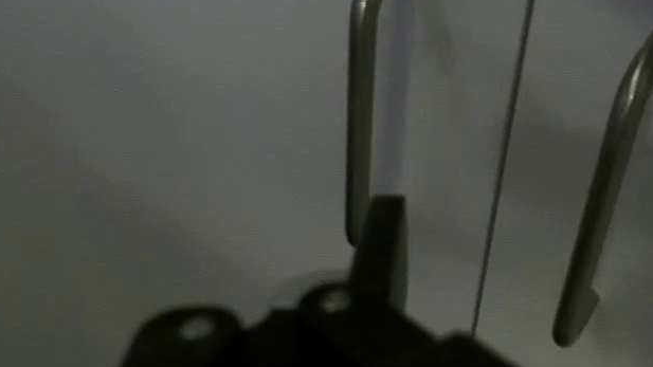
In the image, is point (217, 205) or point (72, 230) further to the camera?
point (72, 230)

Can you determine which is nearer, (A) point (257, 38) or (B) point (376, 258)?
(B) point (376, 258)

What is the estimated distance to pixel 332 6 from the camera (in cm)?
27.6

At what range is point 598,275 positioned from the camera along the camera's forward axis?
0.894 feet

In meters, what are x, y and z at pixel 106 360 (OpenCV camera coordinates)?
(-0.150, 0.123, 0.591)

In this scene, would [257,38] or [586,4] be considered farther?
[257,38]

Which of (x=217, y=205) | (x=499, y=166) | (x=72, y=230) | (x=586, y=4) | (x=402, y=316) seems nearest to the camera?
(x=402, y=316)

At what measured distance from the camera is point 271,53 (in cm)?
31.0

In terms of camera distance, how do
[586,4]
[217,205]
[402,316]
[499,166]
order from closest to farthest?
[402,316], [586,4], [499,166], [217,205]

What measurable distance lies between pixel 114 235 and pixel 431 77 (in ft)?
0.88

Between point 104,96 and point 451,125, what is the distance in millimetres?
195

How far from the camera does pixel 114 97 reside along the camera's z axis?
393 millimetres

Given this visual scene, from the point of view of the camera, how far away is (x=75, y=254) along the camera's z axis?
0.52m

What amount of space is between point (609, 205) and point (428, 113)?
0.274 ft

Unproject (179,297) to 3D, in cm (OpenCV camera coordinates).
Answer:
(-8.2, 6.5, 47.5)

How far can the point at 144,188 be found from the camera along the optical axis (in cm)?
42.6

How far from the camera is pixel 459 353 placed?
0.313ft

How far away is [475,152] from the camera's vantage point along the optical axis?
0.28m

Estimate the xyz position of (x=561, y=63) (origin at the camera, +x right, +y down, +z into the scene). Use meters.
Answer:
(0.072, -0.037, 0.231)

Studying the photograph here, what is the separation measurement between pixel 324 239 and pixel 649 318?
0.491ft

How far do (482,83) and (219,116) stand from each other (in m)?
0.14

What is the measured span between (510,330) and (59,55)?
25.1 cm

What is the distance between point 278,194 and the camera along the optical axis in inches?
14.21
